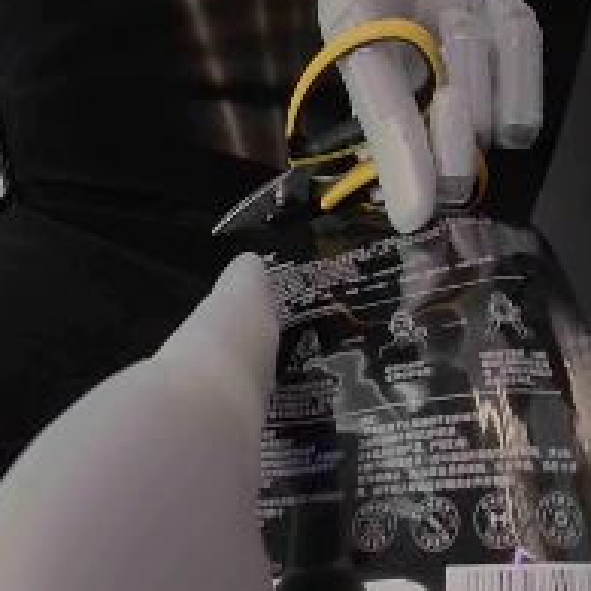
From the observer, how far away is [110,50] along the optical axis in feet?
3.449

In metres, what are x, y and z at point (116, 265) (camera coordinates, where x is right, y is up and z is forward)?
(-0.499, 0.085, 1.115)

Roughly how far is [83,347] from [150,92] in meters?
0.598

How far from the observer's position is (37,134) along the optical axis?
1.226 metres

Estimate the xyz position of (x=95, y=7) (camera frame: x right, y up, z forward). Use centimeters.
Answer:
(-49.6, 66.9, 99.9)

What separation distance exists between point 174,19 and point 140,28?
0.100 m

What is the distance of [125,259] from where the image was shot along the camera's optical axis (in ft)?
3.738

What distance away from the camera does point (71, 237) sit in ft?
3.954

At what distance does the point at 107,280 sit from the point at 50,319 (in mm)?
185

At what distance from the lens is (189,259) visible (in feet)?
3.680

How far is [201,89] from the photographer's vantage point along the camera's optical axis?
1.059 meters

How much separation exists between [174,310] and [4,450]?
1.578 feet

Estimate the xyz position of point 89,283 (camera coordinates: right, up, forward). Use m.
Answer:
(-0.554, 0.047, 1.047)

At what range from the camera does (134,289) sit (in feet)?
3.416

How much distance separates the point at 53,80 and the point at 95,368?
80.2cm

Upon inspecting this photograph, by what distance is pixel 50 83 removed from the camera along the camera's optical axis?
1.130 meters

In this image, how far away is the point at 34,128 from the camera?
4.001 feet

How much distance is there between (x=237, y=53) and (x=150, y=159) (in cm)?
37.8
